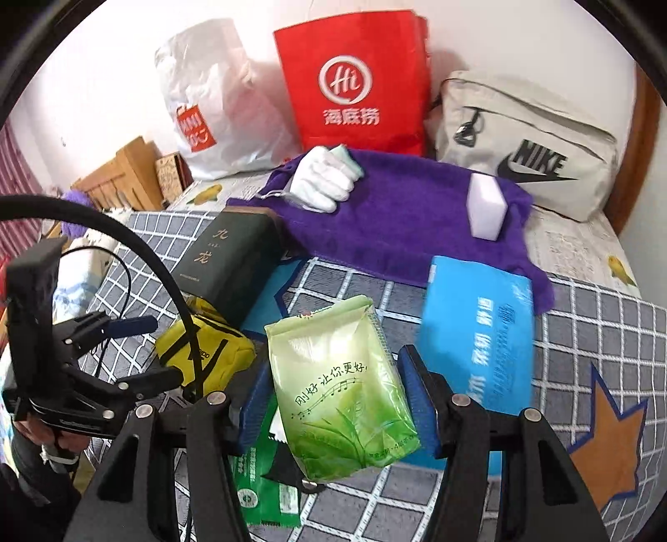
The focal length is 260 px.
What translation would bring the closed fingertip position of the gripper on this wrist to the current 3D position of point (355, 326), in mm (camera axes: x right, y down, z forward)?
(6, -18, -22)

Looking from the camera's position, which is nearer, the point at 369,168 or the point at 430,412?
the point at 430,412

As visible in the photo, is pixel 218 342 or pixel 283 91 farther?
pixel 283 91

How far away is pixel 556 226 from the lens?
27.7cm

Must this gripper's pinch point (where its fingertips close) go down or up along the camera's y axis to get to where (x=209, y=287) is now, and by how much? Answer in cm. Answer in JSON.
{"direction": "up", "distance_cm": 3.4}

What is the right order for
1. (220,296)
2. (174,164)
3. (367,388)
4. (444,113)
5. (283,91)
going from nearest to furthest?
(367,388) → (220,296) → (444,113) → (283,91) → (174,164)

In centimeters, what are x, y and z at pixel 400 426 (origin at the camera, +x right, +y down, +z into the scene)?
(2.4, 5.5, 8.6)

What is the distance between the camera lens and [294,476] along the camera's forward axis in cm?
14.7

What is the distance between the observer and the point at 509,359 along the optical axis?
0.427ft

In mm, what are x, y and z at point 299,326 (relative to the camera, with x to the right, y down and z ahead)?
(-17, 18, 109)

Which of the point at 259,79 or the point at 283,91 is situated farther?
the point at 283,91

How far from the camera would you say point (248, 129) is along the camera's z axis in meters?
0.373

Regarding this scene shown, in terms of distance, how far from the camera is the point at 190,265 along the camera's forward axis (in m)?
0.219

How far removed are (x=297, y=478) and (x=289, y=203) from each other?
32.6 cm

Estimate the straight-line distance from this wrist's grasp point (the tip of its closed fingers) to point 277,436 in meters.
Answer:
0.096

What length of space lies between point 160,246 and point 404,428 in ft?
1.432

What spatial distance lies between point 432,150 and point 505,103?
0.525 ft

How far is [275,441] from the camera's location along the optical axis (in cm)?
16.5

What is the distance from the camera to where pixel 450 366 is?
13.7cm

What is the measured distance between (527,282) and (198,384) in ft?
0.912

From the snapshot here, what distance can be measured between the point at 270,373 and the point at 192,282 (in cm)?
15.2

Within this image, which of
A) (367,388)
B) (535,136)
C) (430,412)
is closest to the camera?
(430,412)

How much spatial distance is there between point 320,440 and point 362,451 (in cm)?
1.7

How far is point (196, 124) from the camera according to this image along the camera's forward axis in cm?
34.1

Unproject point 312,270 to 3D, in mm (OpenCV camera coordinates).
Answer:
(-29, -14, 272)

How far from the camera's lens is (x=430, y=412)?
7.2 cm

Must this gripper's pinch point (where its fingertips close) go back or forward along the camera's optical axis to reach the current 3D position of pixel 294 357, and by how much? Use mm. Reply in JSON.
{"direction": "back", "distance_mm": 27}
